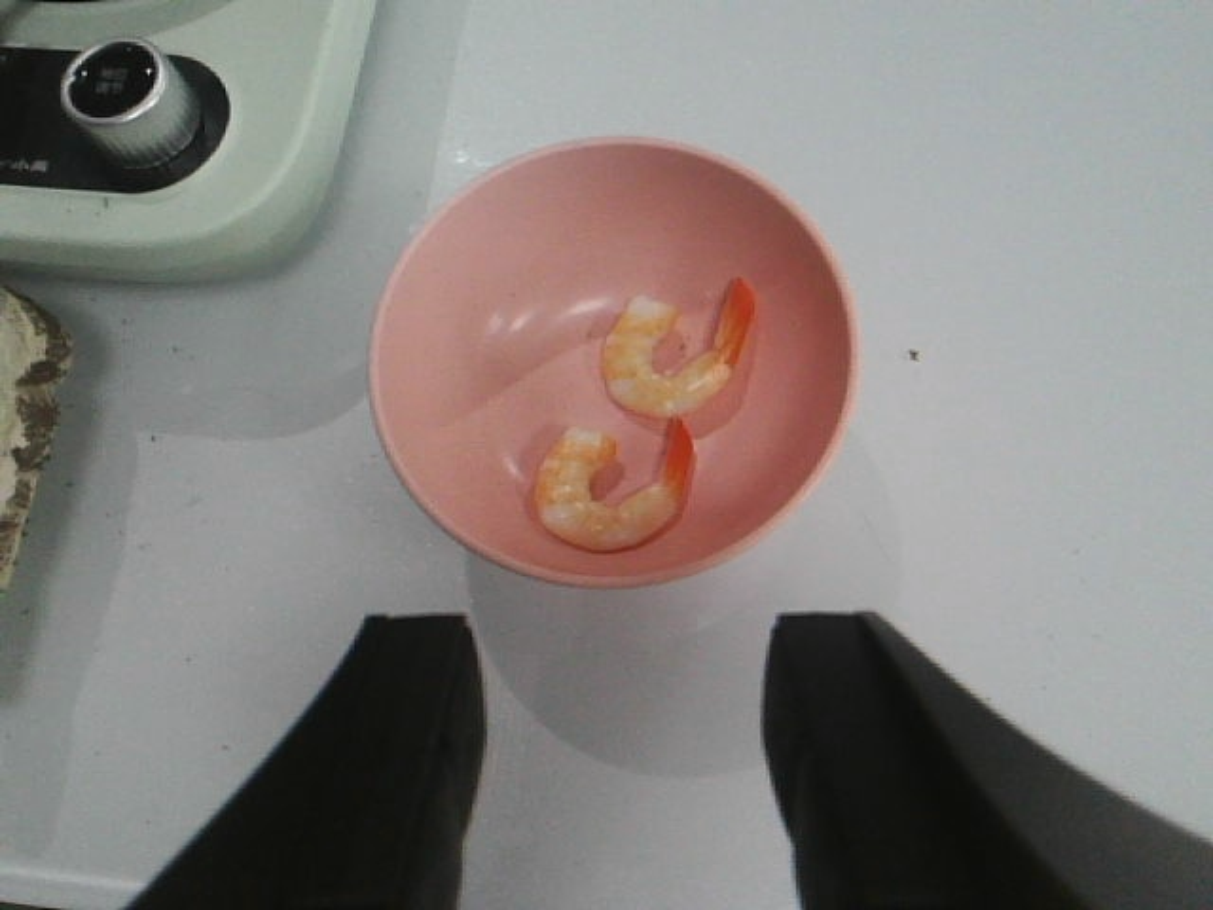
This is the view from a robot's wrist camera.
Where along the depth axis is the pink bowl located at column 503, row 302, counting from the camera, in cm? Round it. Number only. 30
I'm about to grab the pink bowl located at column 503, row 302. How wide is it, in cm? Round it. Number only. 13
